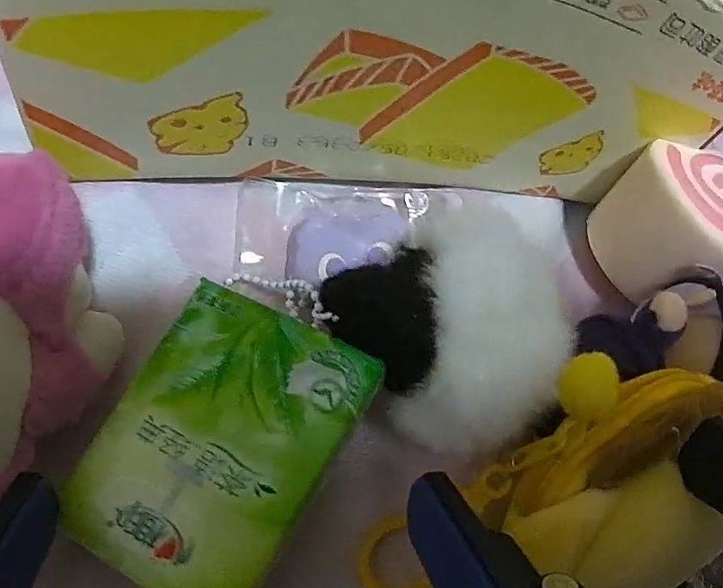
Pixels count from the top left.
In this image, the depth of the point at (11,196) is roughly four inches.
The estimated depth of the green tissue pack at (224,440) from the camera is four inches.
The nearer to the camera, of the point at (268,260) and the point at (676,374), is the point at (676,374).
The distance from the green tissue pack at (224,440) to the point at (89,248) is three inches.
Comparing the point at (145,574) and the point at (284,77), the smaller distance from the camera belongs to the point at (145,574).
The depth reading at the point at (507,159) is seven inches.
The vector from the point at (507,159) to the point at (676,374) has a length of four inches.
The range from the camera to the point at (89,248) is six inches.
